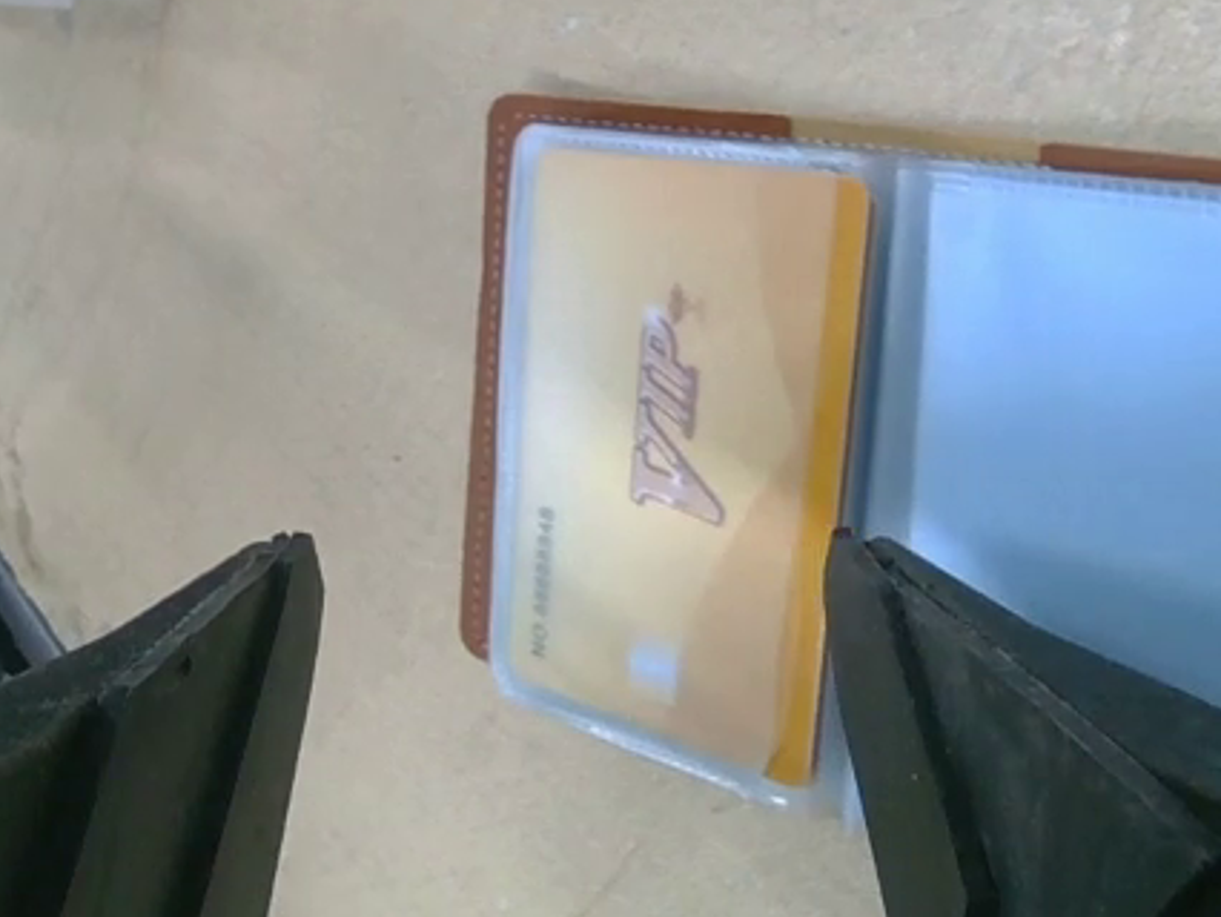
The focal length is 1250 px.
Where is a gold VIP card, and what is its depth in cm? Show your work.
Position in the image: (680, 316)
Edges: (634, 741), (698, 140)
Size in pixels = sqrt((698 - 634)^2 + (741 - 140)^2) = 604 px
Physical size: about 9.0 cm
Distance from the camera = focal length * physical size / size in pixels = 1250 * 9.0 / 604 = 18.6 cm
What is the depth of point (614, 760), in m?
0.221
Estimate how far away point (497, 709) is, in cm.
24.1
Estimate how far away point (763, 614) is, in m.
0.172
